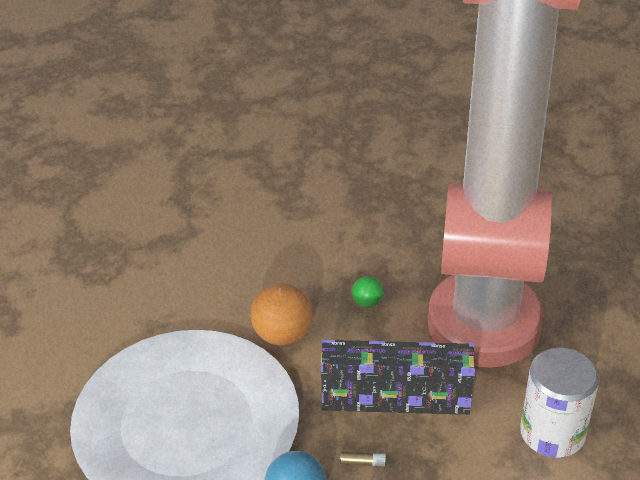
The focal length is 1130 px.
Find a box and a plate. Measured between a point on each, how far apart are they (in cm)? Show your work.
Box: pixel (397, 377), depth ≈ 126.8 cm
Plate: pixel (185, 411), depth ≈ 131.6 cm
Offset across the image ≈ 24.9 cm
Depth offset = 131.6 - 126.8 = 4.8 cm
Straight-line distance = √(offset across the image² + depth offset²) = √(24.9² + 4.8²) = 25.4 cm
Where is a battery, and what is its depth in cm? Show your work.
Pixel: (363, 458)
Edge pixels: (340, 457), (385, 460)
Apparent size = √((385 - 340)² + (460 - 457)²) = 45 px
Physical size ≈ 5.0 cm
Distance = focal length × physical size / apparent size = 1130 × 5.0 / 45 = 125.6 cm
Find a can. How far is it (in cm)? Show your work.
Pixel: (559, 402)
Edge pixels: (550, 456), (568, 349)
Apparent size = √((568 - 550)² + (456 - 349)²) = 109 px
Physical size ≈ 12.4 cm
Distance = focal length × physical size / apparent size = 1130 × 12.4 / 109 = 128.6 cm
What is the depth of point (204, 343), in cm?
137.9
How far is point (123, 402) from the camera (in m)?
1.325
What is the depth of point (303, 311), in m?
1.355
